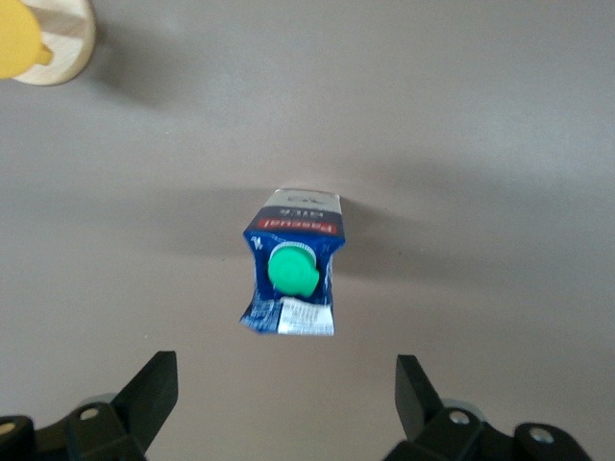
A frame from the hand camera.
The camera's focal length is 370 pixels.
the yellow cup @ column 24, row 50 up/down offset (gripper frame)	Up: 18.9 cm
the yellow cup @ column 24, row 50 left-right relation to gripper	Left
